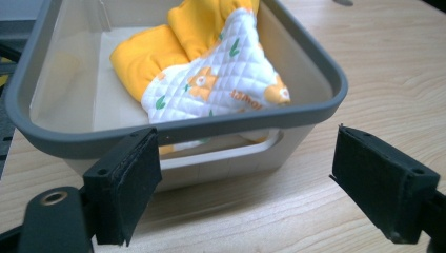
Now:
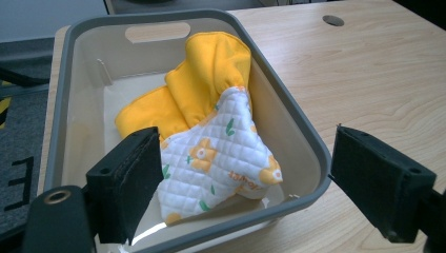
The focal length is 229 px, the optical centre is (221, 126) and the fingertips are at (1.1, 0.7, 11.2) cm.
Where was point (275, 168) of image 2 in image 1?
[282, 87]
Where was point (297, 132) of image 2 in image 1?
[306, 62]
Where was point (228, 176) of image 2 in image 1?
[230, 96]
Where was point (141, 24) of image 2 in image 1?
out of view
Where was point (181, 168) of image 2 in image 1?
[178, 96]
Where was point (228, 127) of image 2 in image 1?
[232, 50]
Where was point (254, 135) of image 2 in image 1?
[260, 52]
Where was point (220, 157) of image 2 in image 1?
[221, 81]
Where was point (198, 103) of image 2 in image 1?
[201, 38]
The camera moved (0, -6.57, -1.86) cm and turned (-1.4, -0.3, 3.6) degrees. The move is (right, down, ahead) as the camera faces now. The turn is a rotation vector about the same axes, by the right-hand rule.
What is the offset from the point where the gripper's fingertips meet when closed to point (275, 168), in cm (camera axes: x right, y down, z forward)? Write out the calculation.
Same point in image 1: (282, 87)
Lens distortion: small
Without the rotation = (282, 87) rotated by (1.4, 0.3, -3.6) degrees = (281, 77)
Shift in y = 77 - 168 = -91 px
Pixels from centre = 77 - 126 = -49 px
Depth = (focal length * move down - pixels from centre * move ahead) / shift = (229 * (-6.57) - (-49) * (-1.86)) / (-91) = (-1504.53 - 91.14) / (-91) = -1595.67 / (-91) = 17.5 cm
Right of the camera = (x - centre x) * depth / focal length = (275 - 221) * 17.5 / 229 = 4.1 cm
Down from the camera = (y - centre y) * depth / focal length = (168 - 126) * 17.5 / 229 = 3.2 cm
Offset = (right, down, depth) - fingertips = (4.1, 3.2, 17.5) - (1.1, 0.7, 11.2) = (3.0, 2.5, 6.3) cm
If I closed now, would that point be between the fingertips? no
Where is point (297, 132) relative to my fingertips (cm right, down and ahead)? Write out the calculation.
Same point in image 1: (306, 62)
Lens distortion: small
Without the rotation = (306, 62) rotated by (1.4, 0.3, -3.6) degrees = (304, 50)
Shift in y = 50 - 132 = -82 px
Pixels from centre = 50 - 126 = -76 px
Depth = (focal length * move down - pixels from centre * move ahead) / shift = (229 * (-6.57) - (-76) * (-1.86)) / (-82) = (-1504.53 - 141.36) / (-82) = -1645.89 / (-82) = 20.1 cm
Right of the camera = (x - centre x) * depth / focal length = (297 - 221) * 20.1 / 229 = 6.7 cm
Down from the camera = (y - centre y) * depth / focal length = (132 - 126) * 20.1 / 229 = 0.5 cm
Offset = (right, down, depth) - fingertips = (6.7, 0.5, 20.1) - (1.1, 0.7, 11.2) = (5.6, -0.2, 8.9) cm
If I closed now, would that point be between the fingertips? no
